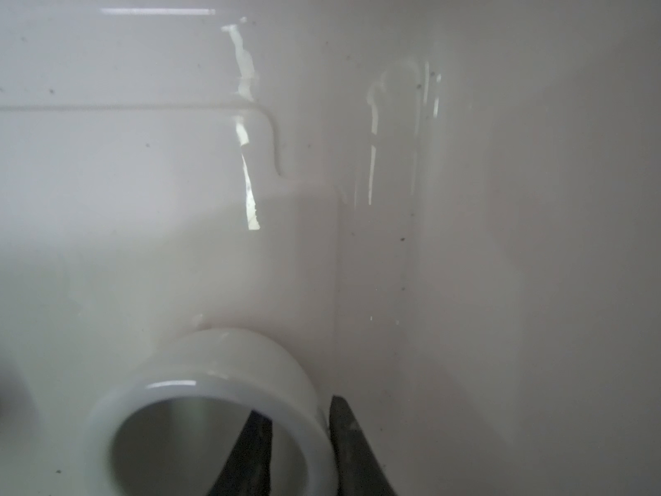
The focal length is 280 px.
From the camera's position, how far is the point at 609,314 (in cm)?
11.7

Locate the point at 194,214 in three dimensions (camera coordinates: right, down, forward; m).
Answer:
(-0.044, -0.010, 0.086)

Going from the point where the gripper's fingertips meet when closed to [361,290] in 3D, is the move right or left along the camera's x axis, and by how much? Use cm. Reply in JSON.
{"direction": "right", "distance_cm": 2.3}

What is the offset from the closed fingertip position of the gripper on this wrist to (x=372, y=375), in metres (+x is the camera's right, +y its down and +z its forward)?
(0.029, -0.001, 0.025)

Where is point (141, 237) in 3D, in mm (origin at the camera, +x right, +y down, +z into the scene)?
(-63, -3, 85)

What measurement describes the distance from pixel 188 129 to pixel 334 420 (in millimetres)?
91

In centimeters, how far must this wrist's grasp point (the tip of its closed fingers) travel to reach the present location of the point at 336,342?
2.9

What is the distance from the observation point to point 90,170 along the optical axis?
0.251 feet

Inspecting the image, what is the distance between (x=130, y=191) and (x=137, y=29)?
4.1 centimetres

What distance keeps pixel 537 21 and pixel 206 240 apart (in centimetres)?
11.2

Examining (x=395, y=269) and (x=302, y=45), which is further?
(x=395, y=269)

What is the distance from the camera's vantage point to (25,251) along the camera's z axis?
0.262 feet

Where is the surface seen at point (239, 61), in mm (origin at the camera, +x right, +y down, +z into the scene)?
(-26, -48, 75)

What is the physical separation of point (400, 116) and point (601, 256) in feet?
0.277

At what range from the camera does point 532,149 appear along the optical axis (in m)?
0.094

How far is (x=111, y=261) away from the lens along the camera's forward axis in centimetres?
8.6

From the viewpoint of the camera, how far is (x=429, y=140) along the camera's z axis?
0.090 meters

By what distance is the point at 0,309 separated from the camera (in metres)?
0.084

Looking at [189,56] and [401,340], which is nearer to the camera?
[189,56]

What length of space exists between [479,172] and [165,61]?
9.9 centimetres

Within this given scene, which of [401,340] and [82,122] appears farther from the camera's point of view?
[401,340]

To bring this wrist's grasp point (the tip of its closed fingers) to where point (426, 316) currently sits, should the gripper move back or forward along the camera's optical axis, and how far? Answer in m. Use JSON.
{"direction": "forward", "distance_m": 0.019}

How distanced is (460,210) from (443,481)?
0.410ft

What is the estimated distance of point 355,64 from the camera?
8.1cm

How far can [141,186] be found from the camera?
8.0 centimetres
